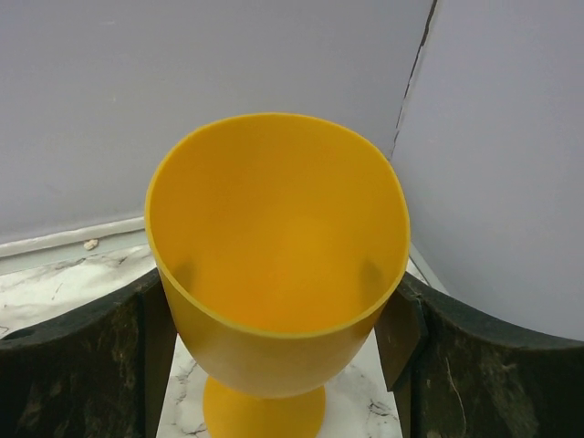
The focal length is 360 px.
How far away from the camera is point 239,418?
20.2 cm

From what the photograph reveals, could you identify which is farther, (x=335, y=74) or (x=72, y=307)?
(x=335, y=74)

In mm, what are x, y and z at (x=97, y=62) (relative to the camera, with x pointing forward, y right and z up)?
(228, -126, 102)

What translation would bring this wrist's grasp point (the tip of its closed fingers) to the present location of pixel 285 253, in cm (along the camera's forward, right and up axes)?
(1.1, 0.3, 0.4)

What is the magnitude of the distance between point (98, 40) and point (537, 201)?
303 millimetres

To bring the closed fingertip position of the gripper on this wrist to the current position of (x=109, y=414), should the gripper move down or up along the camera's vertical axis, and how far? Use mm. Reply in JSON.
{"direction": "down", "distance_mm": 27}

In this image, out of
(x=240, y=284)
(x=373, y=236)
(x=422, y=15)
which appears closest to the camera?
(x=373, y=236)

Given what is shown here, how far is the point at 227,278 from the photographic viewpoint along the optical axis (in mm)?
157

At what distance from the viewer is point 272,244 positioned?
0.516 feet

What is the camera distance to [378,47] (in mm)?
294

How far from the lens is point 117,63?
233 mm

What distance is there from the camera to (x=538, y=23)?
214mm

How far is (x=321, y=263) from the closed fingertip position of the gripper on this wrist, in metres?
0.020

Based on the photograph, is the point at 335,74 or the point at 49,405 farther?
the point at 335,74

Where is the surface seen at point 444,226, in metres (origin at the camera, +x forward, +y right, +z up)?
(0.329, 0.139, -0.006)

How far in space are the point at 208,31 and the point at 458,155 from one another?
215mm

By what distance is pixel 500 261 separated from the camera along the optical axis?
10.97 inches

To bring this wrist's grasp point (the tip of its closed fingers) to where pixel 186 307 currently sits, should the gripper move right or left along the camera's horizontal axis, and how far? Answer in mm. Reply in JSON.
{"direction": "left", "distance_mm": 19}

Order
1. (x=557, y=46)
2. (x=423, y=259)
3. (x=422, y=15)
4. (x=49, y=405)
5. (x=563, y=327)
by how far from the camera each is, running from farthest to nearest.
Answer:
(x=423, y=259)
(x=422, y=15)
(x=563, y=327)
(x=557, y=46)
(x=49, y=405)

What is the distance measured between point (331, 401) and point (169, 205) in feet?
0.577

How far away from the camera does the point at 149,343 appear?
0.349 feet

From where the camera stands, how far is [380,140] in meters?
0.370

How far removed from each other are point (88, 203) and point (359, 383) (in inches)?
10.09

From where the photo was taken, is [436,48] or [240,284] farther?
[436,48]

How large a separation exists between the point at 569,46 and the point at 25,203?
1.267 feet

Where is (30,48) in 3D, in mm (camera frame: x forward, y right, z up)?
(211, -156, 102)

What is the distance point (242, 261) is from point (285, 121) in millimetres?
64
